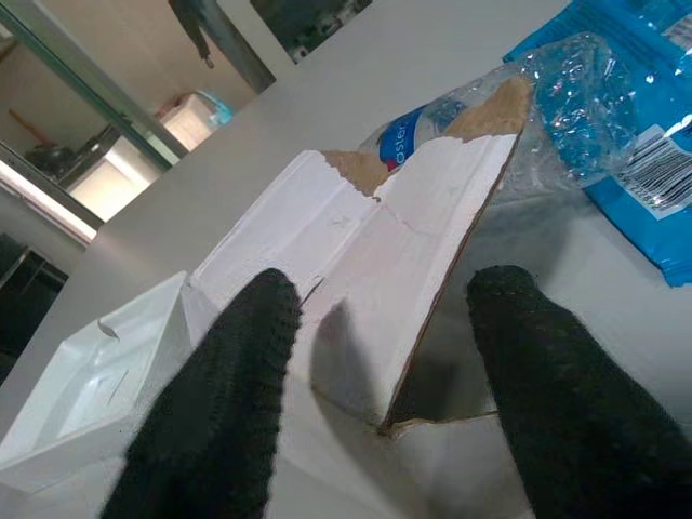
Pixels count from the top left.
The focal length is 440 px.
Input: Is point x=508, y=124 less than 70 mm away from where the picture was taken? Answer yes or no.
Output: No.
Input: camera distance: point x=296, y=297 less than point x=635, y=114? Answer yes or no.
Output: Yes.
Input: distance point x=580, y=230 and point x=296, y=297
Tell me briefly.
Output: It's about 104 mm.
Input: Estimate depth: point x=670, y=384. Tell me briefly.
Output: Maybe 106 mm.
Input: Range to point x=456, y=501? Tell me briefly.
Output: Roughly 101 mm from the viewpoint.
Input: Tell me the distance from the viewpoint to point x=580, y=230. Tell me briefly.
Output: The camera is 148 mm from point x=580, y=230.
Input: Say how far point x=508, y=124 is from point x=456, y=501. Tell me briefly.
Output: Looks like 96 mm.
